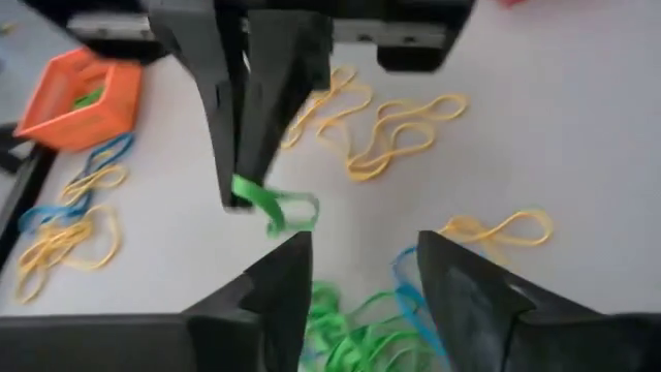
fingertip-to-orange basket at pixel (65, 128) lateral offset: left: 0.326m
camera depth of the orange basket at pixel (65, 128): 0.389m
